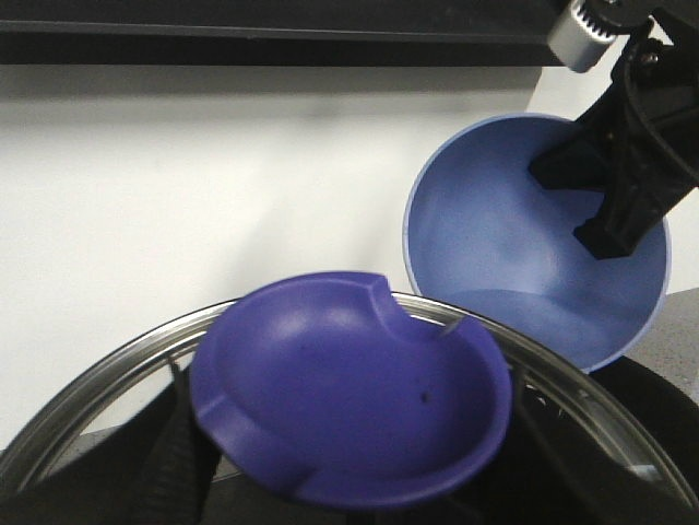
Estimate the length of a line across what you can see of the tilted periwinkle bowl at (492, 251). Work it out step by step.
True size ≈ 14.0 cm
Edge pixels: (420, 172), (666, 288)
Apparent size = √((666 − 420)² + (288 − 172)²) = 272 px
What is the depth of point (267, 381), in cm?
11.0
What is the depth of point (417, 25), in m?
0.418
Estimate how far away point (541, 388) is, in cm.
9.9
